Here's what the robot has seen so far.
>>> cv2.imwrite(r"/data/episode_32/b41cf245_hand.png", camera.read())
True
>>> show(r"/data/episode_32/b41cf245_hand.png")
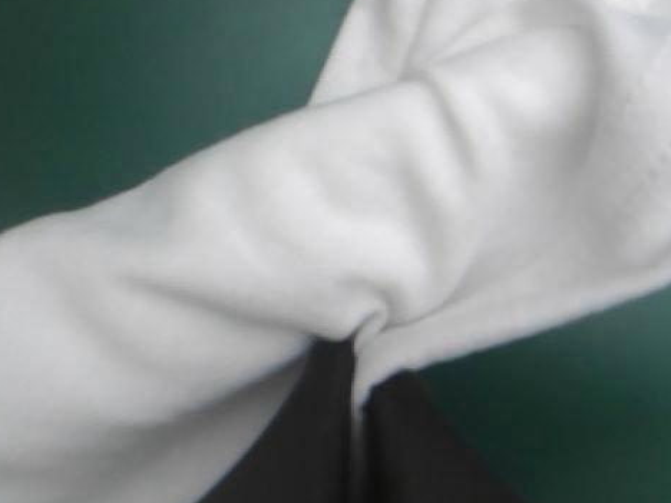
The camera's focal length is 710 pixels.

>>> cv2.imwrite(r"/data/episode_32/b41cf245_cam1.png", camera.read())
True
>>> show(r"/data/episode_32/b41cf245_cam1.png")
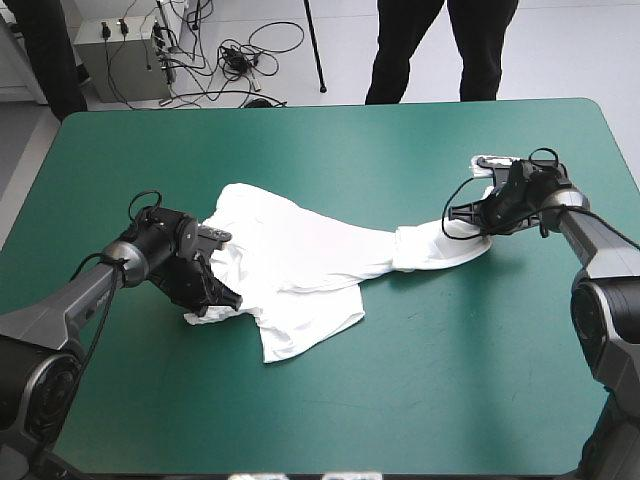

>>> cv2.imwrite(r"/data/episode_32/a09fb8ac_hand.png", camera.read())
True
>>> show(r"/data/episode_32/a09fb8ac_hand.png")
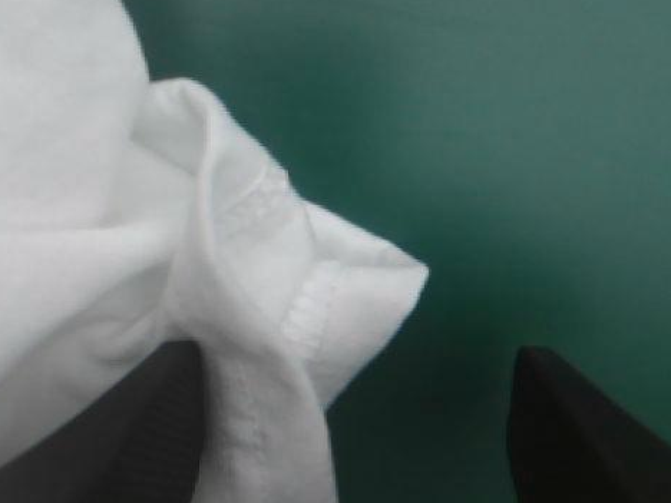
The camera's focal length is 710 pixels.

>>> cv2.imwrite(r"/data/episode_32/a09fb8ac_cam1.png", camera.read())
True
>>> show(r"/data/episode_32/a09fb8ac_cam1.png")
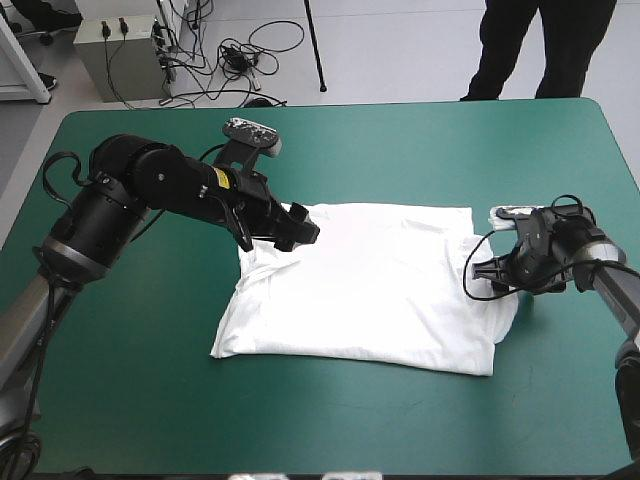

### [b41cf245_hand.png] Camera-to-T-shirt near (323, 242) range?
Roughly 0.115 metres.

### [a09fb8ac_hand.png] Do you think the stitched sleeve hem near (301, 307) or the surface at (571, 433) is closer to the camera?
The surface at (571, 433) is closer.

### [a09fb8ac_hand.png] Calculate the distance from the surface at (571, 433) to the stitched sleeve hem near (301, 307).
The distance is about 0.045 metres.

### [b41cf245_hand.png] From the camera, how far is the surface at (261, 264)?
About 0.115 metres.

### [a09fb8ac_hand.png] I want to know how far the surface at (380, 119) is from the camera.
It's 0.125 metres away.

